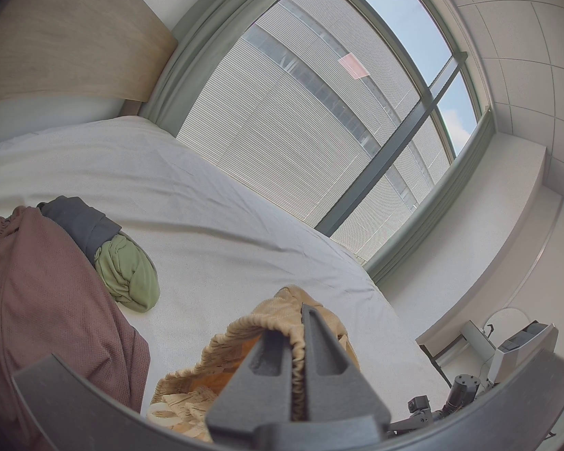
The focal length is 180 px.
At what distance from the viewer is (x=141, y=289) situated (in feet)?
0.73

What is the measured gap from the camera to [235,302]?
37.2 cm

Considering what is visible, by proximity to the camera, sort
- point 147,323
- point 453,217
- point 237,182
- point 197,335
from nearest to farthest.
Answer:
point 147,323 → point 197,335 → point 237,182 → point 453,217

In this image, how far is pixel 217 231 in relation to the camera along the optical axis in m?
0.52

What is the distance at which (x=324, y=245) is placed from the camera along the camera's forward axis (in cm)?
118.7

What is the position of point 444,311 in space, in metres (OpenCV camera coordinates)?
(1.577, 0.880, 1.233)

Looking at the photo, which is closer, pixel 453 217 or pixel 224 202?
pixel 224 202

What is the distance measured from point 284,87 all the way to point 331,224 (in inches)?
43.83

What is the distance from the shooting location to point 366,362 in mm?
437

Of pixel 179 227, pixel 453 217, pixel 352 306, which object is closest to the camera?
pixel 179 227

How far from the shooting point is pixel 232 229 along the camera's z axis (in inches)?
23.53

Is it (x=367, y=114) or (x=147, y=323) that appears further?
(x=367, y=114)

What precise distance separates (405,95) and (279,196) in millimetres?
1458

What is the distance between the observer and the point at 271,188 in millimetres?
1322

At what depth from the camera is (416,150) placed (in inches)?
51.54

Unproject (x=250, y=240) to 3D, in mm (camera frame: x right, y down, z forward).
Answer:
(-110, 53, 613)

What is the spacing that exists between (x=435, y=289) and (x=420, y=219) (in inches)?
30.06

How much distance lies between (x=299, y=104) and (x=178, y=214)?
1063mm

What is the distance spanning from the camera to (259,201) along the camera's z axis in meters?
1.04

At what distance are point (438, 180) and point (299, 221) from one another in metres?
1.72

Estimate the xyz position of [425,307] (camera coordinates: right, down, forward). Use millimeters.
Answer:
(1458, 875, 1402)

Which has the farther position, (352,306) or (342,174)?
(342,174)

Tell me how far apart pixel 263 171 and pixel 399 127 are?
1.27 m
